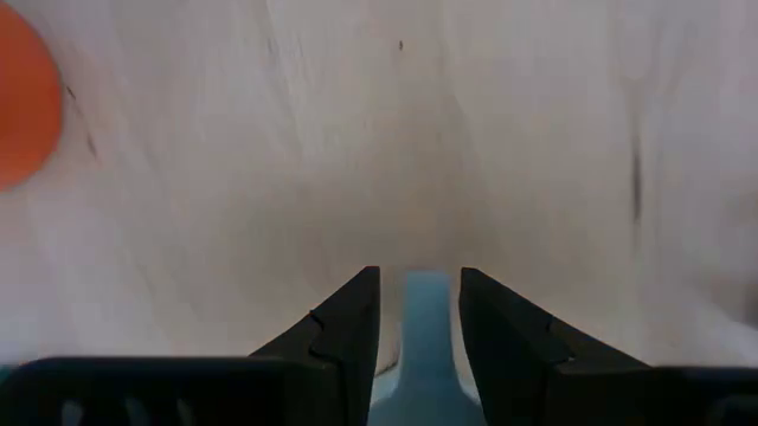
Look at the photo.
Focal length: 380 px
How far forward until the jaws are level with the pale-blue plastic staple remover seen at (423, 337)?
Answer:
0.6cm.
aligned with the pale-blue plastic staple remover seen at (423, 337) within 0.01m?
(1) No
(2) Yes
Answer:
(1) No
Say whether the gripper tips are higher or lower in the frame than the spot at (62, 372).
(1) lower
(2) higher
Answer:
(2) higher
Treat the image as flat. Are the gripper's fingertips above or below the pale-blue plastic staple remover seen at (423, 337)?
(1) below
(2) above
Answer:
(2) above
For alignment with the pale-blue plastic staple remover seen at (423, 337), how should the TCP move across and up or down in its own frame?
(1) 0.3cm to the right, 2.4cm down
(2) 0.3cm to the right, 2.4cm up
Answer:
(1) 0.3cm to the right, 2.4cm down
